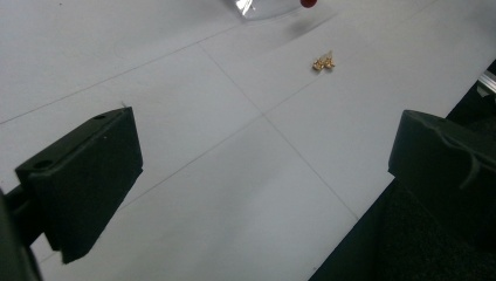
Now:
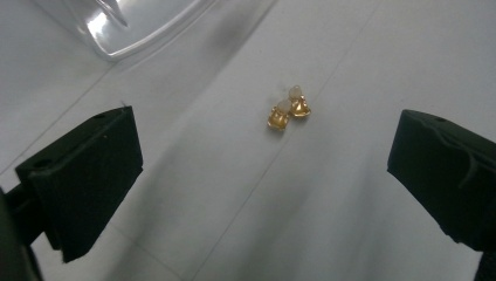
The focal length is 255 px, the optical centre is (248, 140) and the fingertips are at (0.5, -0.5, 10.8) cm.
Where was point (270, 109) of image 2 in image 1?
[315, 59]
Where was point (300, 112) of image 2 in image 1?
[329, 65]
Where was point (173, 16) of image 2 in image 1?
[275, 12]
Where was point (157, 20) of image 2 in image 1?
[267, 11]
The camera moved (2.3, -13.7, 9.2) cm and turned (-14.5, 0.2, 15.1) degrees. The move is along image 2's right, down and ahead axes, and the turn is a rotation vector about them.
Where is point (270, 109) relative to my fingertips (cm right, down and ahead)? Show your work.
In image 1: (315, 59)
Lens distortion: small
Without the rotation = (315, 59) rotated by (14.5, -0.2, -15.1) degrees = (287, -37)
Disparity in y = -37 - 109 = -146 px
Pixels from centre = -37 - 140 = -177 px
Depth = (focal length * move down - pixels from centre * move ahead) / disparity = (255 * (-13.7) - (-177) * 9.2) / (-146) = (-3493.5 - (-1628.4)) / (-146) = -1865.1 / (-146) = 12.8 cm
Right of the camera = (x - centre x) * depth / focal length = (270 - 248) * 12.8 / 255 = 1.1 cm
Down from the camera = (y - centre y) * depth / focal length = (109 - 140) * 12.8 / 255 = -1.6 cm
Offset = (right, down, depth) - fingertips = (1.1, -1.6, 12.8) - (0.5, -0.5, 10.8) = (0.6, -1.1, 2.0) cm
Between the fingers? no
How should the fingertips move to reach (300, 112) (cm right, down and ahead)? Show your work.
In image 1: (329, 65)
Lens distortion: small
Without the rotation = (329, 65) rotated by (14.5, -0.2, -15.1) degrees = (304, -34)
Disparity in y = -34 - 112 = -146 px
Pixels from centre = -34 - 140 = -174 px
Depth = (focal length * move down - pixels from centre * move ahead) / disparity = (255 * (-13.7) - (-174) * 9.2) / (-146) = (-3493.5 - (-1600.8)) / (-146) = -1892.7 / (-146) = 13.0 cm
Right of the camera = (x - centre x) * depth / focal length = (300 - 248) * 13.0 / 255 = 2.7 cm
Down from the camera = (y - centre y) * depth / focal length = (112 - 140) * 13.0 / 255 = -1.4 cm
Offset = (right, down, depth) - fingertips = (2.7, -1.4, 13.0) - (0.5, -0.5, 10.8) = (2.2, -0.9, 2.2) cm
Between the fingers? no
